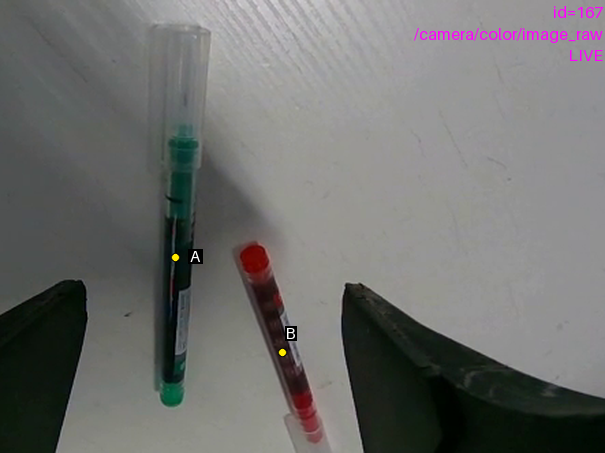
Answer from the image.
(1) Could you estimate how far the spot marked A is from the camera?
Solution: 0.175 m.
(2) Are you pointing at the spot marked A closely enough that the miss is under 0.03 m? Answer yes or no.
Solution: yes
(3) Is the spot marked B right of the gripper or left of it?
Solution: For the spot marked B, it's right.
